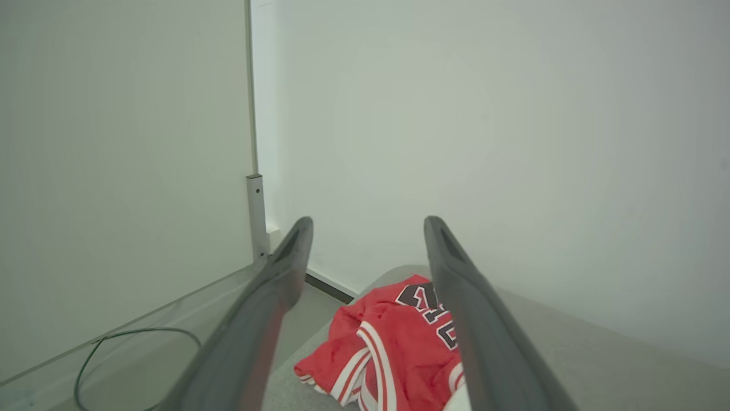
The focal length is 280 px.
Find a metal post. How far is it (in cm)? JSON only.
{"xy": [254, 180], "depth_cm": 82.2}
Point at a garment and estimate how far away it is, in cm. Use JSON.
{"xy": [389, 350], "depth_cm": 26.7}
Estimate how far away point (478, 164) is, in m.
0.575
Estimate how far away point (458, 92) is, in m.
0.568
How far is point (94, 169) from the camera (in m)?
0.528
